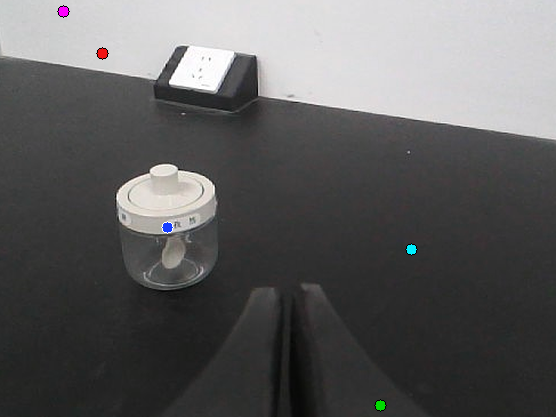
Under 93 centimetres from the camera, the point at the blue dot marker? Yes
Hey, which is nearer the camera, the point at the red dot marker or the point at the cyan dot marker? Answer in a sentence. The closer one is the point at the cyan dot marker.
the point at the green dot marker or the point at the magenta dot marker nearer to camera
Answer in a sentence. The point at the green dot marker is closer to the camera.
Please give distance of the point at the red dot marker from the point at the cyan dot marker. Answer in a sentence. It's about 73.3 centimetres.
